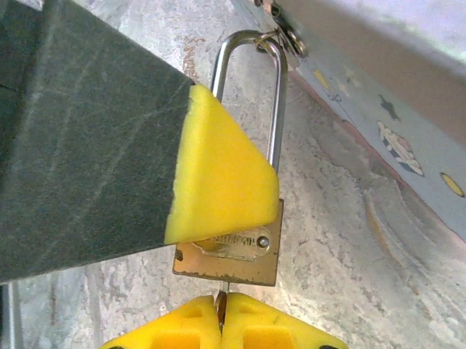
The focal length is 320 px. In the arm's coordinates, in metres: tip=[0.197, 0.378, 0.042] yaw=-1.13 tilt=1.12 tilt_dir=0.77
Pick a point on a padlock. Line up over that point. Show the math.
Padlock: at (230, 254)
Going straight down, the gripper lands at: (222, 312)
Offset right in the image ≈ 0.010 m
Offset up in the image ≈ 0.013 m
Image right, in the arm's axes = (cos(yaw), sin(yaw)) = (cos(-1.13), sin(-1.13)) = (0.427, -0.904)
Image up, in the arm's axes = (-sin(yaw), cos(yaw)) = (0.904, 0.427)
Move = offset right × image right + offset up × image up = 0.010 × (0.427, -0.904) + 0.013 × (0.904, 0.427) = (0.016, -0.003) m
Target = tip + move = (0.197, 0.378) + (0.016, -0.003) = (0.213, 0.375) m
Length of the move = √(0.016² + (-0.003)²) = 0.016 m
Lined up before the move (within 0.02 m)? 0.016 < 0.02, so yes
